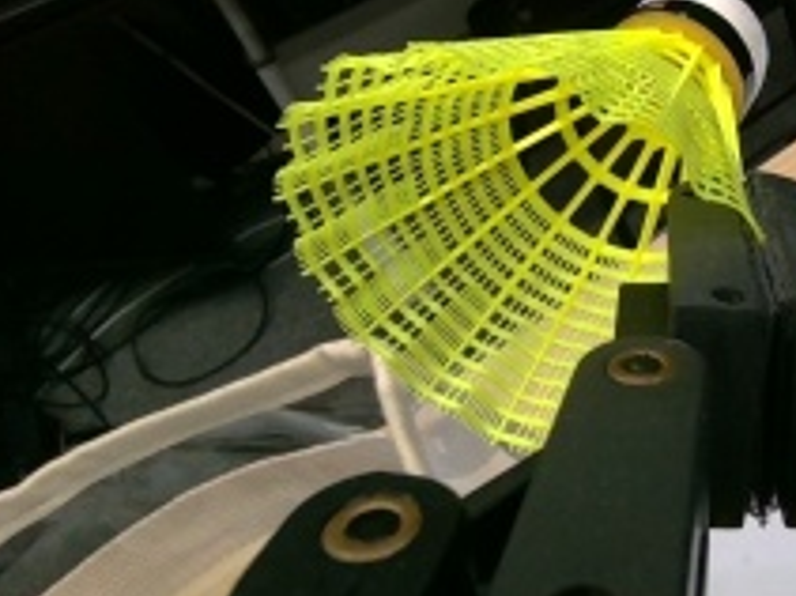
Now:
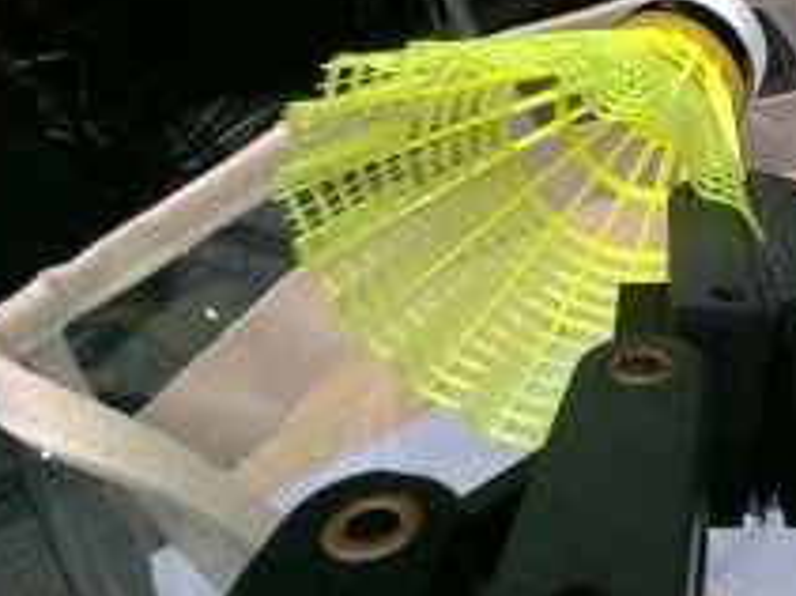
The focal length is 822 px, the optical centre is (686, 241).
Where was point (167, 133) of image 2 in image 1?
[37, 334]
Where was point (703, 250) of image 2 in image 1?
on the gripper
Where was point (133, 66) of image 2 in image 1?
out of view
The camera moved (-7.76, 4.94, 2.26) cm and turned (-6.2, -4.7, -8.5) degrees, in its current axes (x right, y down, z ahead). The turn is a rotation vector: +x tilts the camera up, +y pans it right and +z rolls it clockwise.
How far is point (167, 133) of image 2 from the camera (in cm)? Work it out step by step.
Same point in image 1: (37, 334)
Lens distortion: too large to triangulate
Depth: about 166.3 cm
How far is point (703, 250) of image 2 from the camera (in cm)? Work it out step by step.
Same point in image 1: it moves with the camera, so can't triangulate
Depth: about 9.6 cm
